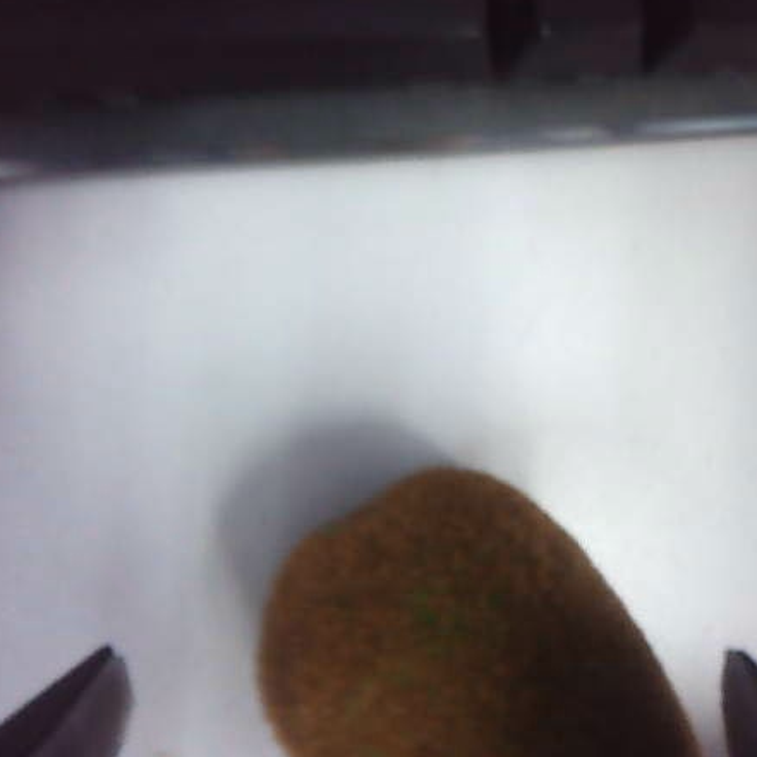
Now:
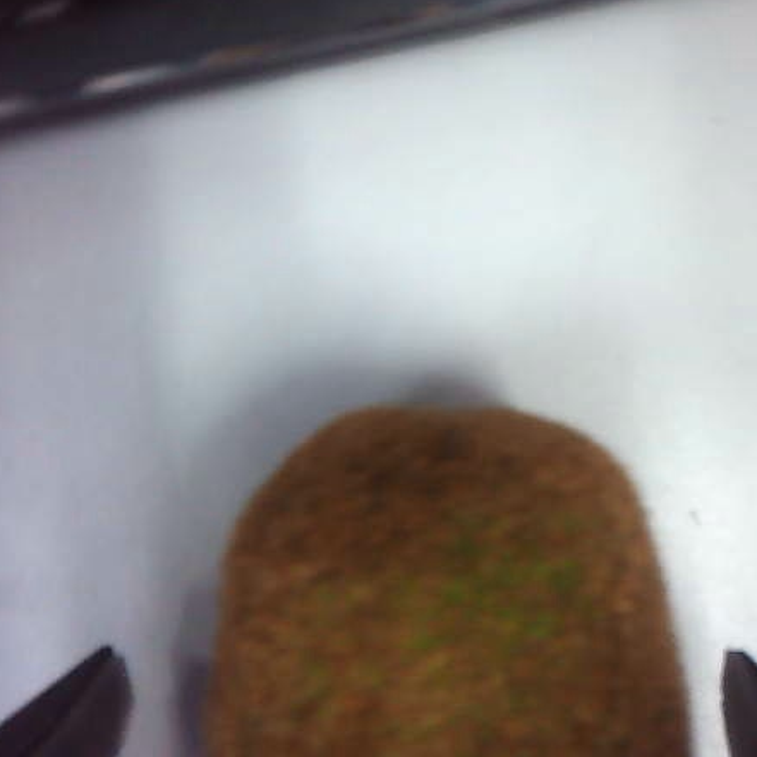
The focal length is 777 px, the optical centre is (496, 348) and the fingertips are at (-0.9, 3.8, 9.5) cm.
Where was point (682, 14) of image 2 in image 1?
[612, 172]
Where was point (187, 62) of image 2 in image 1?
[222, 152]
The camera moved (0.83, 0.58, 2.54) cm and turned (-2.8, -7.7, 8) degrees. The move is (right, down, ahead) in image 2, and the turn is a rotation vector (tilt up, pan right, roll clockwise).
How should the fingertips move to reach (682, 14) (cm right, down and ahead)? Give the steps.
Same point in image 1: (612, 172)
Lens distortion: small
Without the rotation = (612, 172) rotated by (2.8, 7.7, -8) degrees = (694, 104)
Disparity in y = 104 - 14 = 90 px
Pixels from centre = 104 - 348 = -244 px
Depth = (focal length * move down - pixels from centre * move ahead) / disparity = (777 * 0.58 - (-244) * 2.54) / 90 = (450.66 - (-619.76)) / 90 = 1070.42 / 90 = 11.9 cm
Right of the camera = (x - centre x) * depth / focal length = (682 - 496) * 11.9 / 777 = 2.8 cm
Down from the camera = (y - centre y) * depth / focal length = (14 - 348) * 11.9 / 777 = -5.1 cm
From the fingertips = (right, down, depth) - fingertips = (2.8, -5.1, 11.9) - (-0.9, 3.8, 9.5) = (3.7, -8.9, 2.4) cm
Between the fingers? no
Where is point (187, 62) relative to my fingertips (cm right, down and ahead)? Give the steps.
Same point in image 1: (222, 152)
Lens distortion: small
Without the rotation = (222, 152) rotated by (2.8, 7.7, -8) degrees = (306, 152)
Disparity in x = 306 - 187 = 119 px
Pixels from centre = 306 - 496 = -190 px
Depth = (focal length * move right - pixels from centre * move ahead) / disparity = (777 * 0.83 - (-190) * 2.54) / 119 = (644.91 - (-482.6)) / 119 = 1127.51 / 119 = 9.5 cm
Right of the camera = (x - centre x) * depth / focal length = (187 - 496) * 9.5 / 777 = -3.8 cm
Down from the camera = (y - centre y) * depth / focal length = (62 - 348) * 9.5 / 777 = -3.5 cm
From the fingertips = (right, down, depth) - fingertips = (-3.8, -3.5, 9.5) - (-0.9, 3.8, 9.5) = (-2.9, -7.3, 0.0) cm
Between the fingers? no
